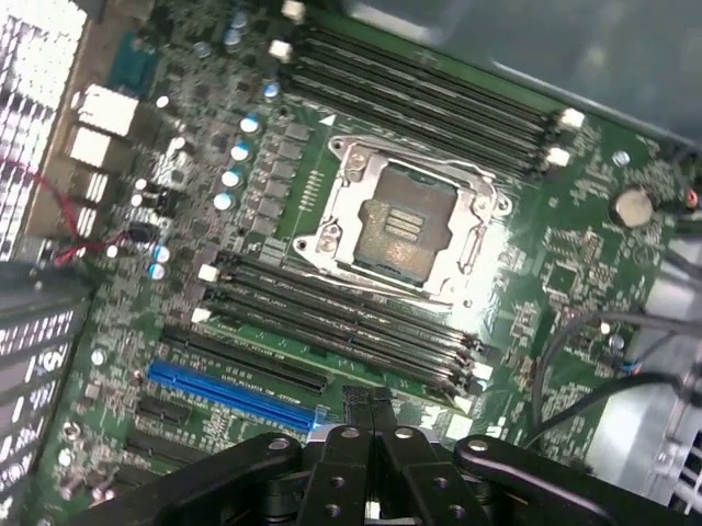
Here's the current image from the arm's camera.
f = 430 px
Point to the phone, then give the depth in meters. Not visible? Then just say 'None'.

None

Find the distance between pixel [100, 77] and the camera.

0.201 m.

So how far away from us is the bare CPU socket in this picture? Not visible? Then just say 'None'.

0.228 m.

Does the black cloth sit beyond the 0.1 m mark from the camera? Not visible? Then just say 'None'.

None

